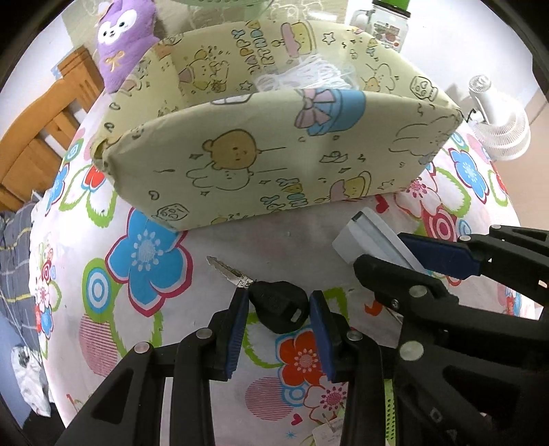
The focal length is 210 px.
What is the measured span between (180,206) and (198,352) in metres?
0.076

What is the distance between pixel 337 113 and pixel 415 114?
0.141 feet

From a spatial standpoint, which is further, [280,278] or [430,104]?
[280,278]

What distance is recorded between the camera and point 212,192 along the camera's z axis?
0.335 ft

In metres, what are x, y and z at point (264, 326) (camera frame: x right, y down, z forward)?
(-0.008, 0.056, 0.129)

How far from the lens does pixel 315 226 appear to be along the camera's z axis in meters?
0.150

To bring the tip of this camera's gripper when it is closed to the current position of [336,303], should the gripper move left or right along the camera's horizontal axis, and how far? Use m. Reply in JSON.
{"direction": "right", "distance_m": 0.040}

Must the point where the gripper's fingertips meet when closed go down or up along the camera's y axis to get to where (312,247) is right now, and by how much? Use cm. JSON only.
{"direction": "up", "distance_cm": 3.0}

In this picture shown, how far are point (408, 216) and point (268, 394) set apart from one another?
6.91 inches

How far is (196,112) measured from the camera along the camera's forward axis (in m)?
0.056

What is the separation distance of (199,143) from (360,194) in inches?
4.64

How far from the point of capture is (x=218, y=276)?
13.9 centimetres

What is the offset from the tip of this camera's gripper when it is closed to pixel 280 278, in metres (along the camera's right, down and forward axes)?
(0.002, -0.009, 0.008)

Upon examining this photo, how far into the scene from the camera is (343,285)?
0.137m

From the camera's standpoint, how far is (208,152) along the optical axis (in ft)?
0.235

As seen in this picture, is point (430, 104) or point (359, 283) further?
point (359, 283)

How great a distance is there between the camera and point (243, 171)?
0.298 ft

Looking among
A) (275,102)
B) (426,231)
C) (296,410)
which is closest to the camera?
(275,102)

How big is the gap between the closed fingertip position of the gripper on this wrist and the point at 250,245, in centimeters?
3.9

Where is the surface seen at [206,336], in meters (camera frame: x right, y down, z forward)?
(-0.028, 0.038, 0.073)

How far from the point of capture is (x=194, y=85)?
154mm

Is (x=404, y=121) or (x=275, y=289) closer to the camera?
(x=404, y=121)

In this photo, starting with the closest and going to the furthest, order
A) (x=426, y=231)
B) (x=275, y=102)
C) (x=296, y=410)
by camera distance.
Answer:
(x=275, y=102)
(x=296, y=410)
(x=426, y=231)

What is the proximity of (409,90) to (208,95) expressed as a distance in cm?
18.4

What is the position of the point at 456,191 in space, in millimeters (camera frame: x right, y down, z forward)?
(198, -54, 166)

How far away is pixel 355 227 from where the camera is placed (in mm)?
105

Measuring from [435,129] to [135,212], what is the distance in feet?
0.744
